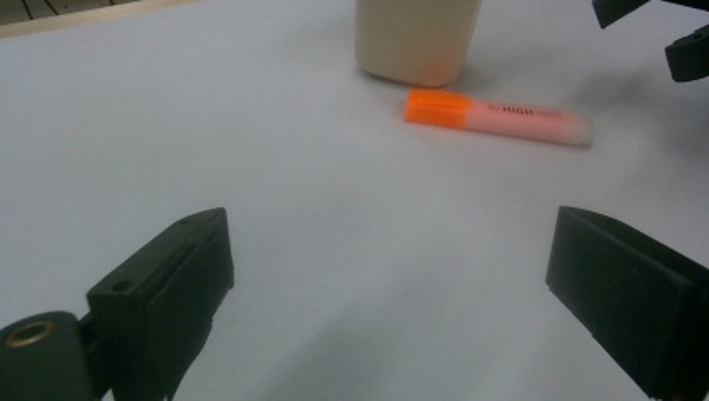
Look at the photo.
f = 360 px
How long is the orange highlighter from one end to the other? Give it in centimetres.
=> Around 12 centimeters, longest side.
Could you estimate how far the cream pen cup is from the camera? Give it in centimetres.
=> That's 24 centimeters.
